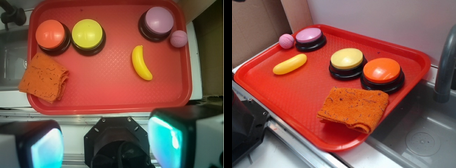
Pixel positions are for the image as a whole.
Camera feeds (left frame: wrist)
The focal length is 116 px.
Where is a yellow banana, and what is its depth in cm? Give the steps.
Pixel: (140, 63)
Edge pixels: (135, 47), (145, 79)
Apparent span = √((145 − 135)² + (79 − 47)²) = 34 px
Actual span ≈ 8.3 cm
Distance = focal length × actual span / apparent span = 116 × 8.3 / 34 = 28.3 cm
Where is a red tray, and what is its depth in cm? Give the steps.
Pixel: (105, 94)
Edge pixels: (27, 57), (189, 57)
Apparent span = 189 − 27 = 162 px
Actual span ≈ 41.1 cm
Distance = focal length × actual span / apparent span = 116 × 41.1 / 162 = 29.4 cm
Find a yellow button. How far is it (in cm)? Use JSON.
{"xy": [88, 34], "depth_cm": 25.8}
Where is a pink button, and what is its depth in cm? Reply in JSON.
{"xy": [159, 20], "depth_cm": 26.2}
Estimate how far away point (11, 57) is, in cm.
29.6
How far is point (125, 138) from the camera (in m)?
0.219
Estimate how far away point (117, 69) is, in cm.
29.1
